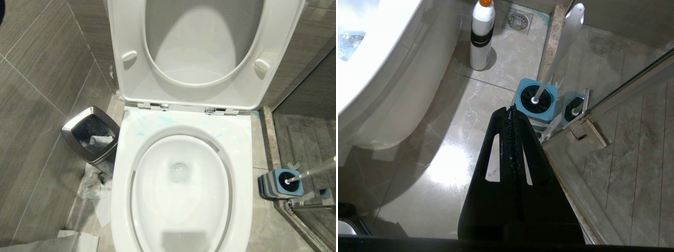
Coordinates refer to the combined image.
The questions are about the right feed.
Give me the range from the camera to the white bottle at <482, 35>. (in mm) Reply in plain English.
It's about 592 millimetres away.
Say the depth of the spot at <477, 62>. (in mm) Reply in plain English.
Looks like 708 millimetres.
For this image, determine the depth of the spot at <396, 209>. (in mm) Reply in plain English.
Maybe 596 millimetres.
